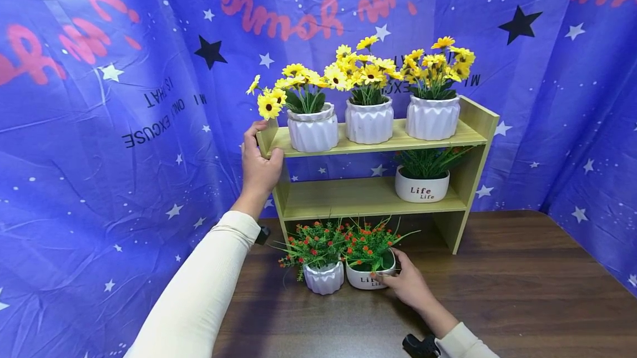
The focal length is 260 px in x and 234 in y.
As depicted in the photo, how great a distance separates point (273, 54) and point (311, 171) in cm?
31.7

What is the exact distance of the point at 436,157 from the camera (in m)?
0.526

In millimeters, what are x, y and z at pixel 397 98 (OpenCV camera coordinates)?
(177, -202, 567)

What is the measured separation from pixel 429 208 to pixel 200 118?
592mm

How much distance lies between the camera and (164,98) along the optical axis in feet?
1.694

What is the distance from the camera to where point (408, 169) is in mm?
571

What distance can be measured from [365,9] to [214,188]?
2.042 ft

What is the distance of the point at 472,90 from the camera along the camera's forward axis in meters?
0.558

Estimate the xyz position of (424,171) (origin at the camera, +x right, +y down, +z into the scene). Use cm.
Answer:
(23.0, -1.9, 55.1)

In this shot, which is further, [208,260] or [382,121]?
[382,121]

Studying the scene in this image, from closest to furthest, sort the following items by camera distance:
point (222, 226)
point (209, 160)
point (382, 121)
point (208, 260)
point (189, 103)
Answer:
1. point (208, 260)
2. point (222, 226)
3. point (382, 121)
4. point (189, 103)
5. point (209, 160)

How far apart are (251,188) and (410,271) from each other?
1.177 ft

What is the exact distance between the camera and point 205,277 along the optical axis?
0.320 metres

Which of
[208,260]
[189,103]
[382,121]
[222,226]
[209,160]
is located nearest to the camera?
[208,260]

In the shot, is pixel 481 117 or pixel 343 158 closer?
pixel 481 117

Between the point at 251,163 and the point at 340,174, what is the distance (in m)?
0.309

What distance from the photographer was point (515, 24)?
482 millimetres

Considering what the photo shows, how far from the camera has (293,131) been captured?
450mm

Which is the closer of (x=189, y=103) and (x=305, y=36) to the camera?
(x=305, y=36)

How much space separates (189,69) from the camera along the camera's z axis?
0.586 m

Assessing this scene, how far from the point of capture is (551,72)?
1.708 feet

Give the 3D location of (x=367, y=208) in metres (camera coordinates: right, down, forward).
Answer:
(0.107, 0.072, 0.567)

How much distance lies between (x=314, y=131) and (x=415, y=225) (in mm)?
476
